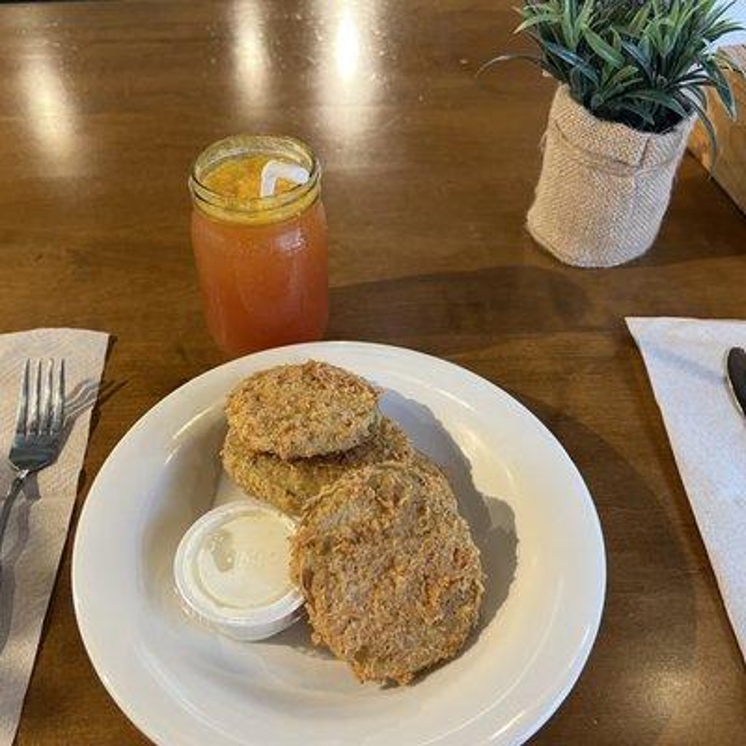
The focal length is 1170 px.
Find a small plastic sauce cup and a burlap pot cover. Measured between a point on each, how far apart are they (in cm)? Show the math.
Small plastic sauce cup: at (239, 571), depth: about 51.9 cm
Burlap pot cover: at (601, 185), depth: about 63.9 cm
Difference in the image plane: about 26.9 cm
Depth difference = 63.9 - 51.9 = 12.0 cm
Total distance = sqrt(difference in the image plane^2 + depth difference^2) = sqrt(26.9^2 + 12.0^2) = 29.5 cm
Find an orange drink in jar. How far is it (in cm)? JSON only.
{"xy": [260, 243], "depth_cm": 59.5}
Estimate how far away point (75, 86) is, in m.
0.842
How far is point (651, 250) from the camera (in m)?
0.691
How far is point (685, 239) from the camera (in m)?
0.698
